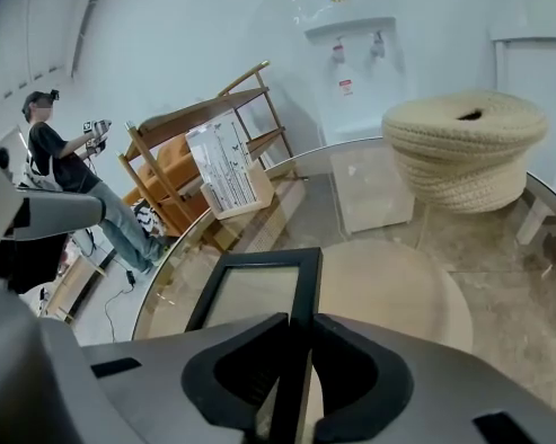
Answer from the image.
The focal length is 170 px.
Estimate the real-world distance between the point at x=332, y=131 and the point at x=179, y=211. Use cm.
62.2

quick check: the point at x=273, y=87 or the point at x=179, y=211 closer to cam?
point at x=179, y=211

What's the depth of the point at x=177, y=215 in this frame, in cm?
65.4

